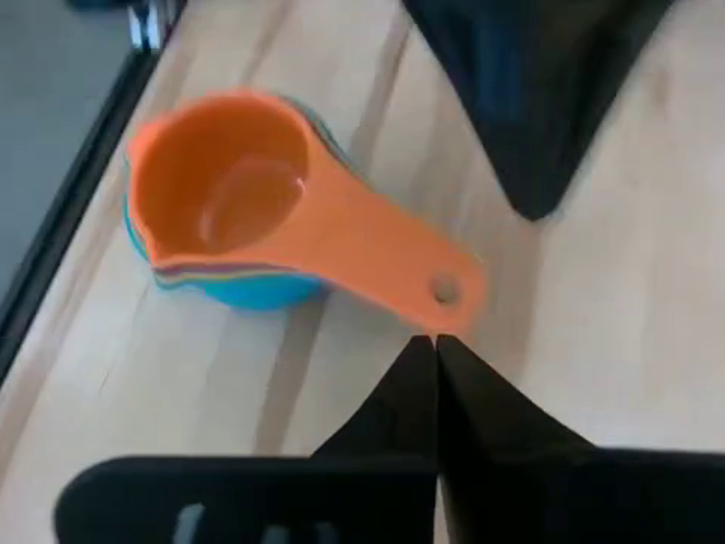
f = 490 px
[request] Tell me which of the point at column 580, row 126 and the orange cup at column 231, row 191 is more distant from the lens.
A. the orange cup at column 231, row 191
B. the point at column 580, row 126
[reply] A
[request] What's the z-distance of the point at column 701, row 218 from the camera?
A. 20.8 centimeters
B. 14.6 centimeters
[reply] A
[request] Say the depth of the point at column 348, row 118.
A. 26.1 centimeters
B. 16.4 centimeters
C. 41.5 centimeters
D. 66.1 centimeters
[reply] A
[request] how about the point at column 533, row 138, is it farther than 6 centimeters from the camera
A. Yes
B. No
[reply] A
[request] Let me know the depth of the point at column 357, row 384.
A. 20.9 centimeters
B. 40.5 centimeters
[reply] A
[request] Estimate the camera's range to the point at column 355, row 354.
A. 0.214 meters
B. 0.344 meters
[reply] A
